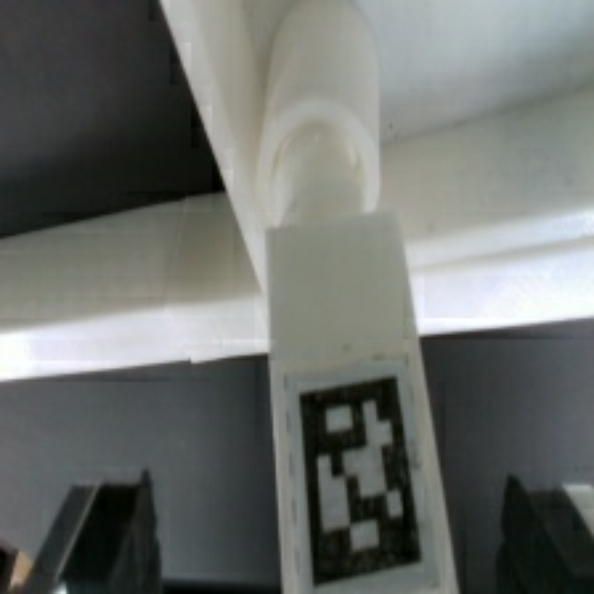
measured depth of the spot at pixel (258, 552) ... 38.3 cm
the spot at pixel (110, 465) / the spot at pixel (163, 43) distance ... 23.3 cm
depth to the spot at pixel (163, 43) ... 13.2 cm
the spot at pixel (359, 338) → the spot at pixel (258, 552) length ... 32.8 cm
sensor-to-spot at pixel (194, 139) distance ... 15.0 cm
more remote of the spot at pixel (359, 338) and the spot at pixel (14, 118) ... the spot at pixel (14, 118)
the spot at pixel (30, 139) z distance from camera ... 15.7 cm
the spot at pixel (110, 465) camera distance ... 30.9 cm
